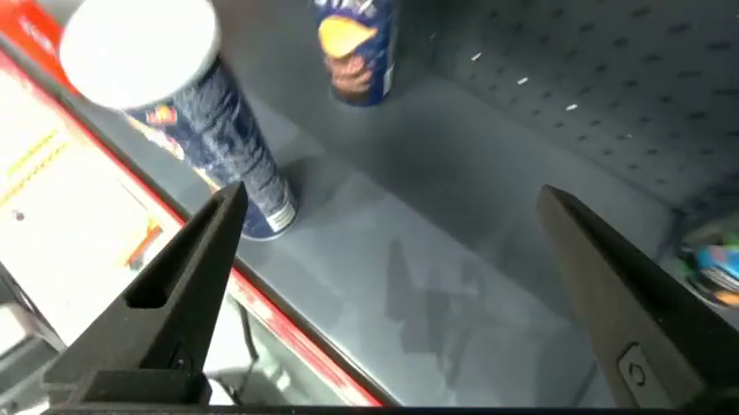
Prompt: Tell me if the spot at column 325, row 110 is farther away than the spot at column 489, row 209. True or false?
Response: true

Prompt: Camera-to-spot at column 286, row 142 range?
Response: 0.40 meters

Prompt: Let me know the depth of the spot at column 280, row 256.
Response: 0.35 meters

Prompt: Distance of the spot at column 402, row 211 from the lens?
Response: 0.36 meters

Prompt: What's the distance from my viewpoint to the spot at column 657, row 133?
Response: 0.32 meters

Prompt: What's the camera's distance to the spot at column 373, row 322?
Response: 0.32 meters

Prompt: Give me the direct distance from the spot at column 280, row 256 to the spot at column 325, row 110.
Response: 0.17 meters

